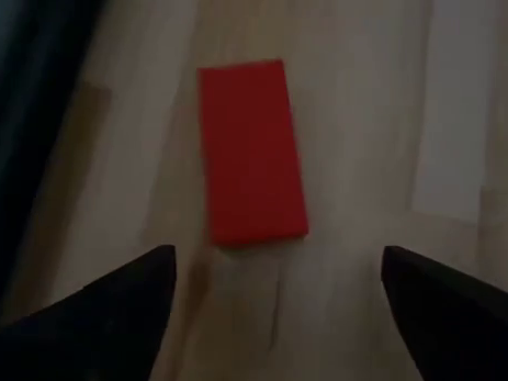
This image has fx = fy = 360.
vertical aim offset for the flat red wooden bar located at [251, 150], gripper frame: Up 3.1 centimetres
sideways move to the flat red wooden bar located at [251, 150]: Left 1.0 centimetres
the flat red wooden bar located at [251, 150] approach depth from the gripper tips: 2.0 centimetres
